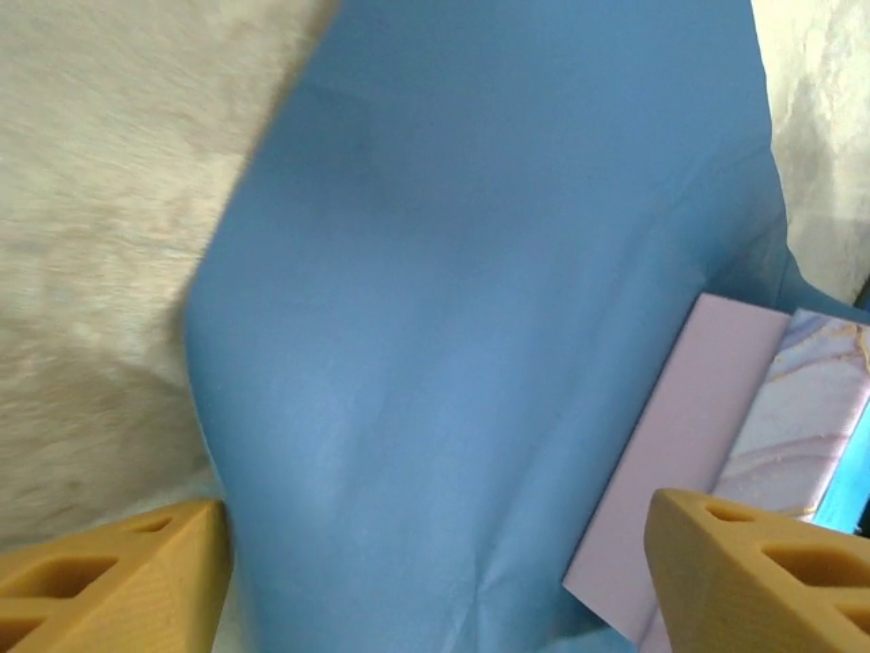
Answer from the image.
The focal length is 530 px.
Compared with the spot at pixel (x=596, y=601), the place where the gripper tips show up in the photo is higher.
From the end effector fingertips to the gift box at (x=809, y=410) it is 6.8 inches.
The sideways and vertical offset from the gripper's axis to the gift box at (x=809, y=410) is 5.5 inches to the right and 1.7 inches down.
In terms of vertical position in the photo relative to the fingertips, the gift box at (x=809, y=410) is further up.
